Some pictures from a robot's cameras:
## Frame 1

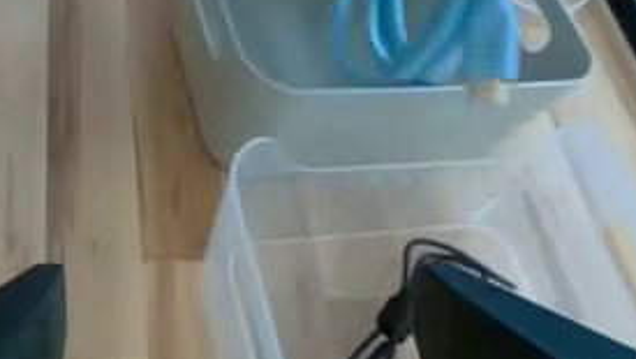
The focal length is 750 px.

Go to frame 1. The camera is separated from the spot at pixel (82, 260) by thirty-three centimetres.
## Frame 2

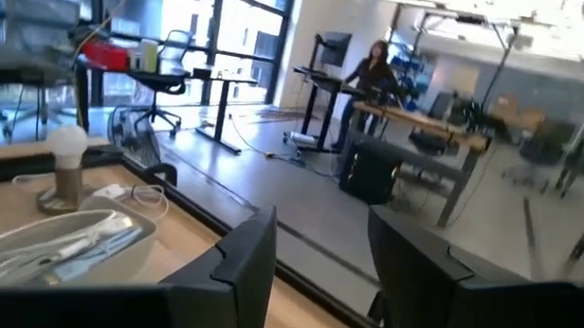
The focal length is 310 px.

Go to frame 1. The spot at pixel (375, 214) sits forty-one centimetres from the camera.
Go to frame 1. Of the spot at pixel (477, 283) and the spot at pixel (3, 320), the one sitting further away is the spot at pixel (477, 283).
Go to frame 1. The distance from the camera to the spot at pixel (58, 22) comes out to forty centimetres.
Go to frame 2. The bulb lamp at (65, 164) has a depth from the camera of fifty-four centimetres.
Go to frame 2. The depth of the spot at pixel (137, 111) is three hundred sixty centimetres.
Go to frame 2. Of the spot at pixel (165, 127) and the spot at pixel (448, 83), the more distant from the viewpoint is the spot at pixel (165, 127).
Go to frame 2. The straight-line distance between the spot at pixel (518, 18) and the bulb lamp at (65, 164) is four hundred thirty-five centimetres.
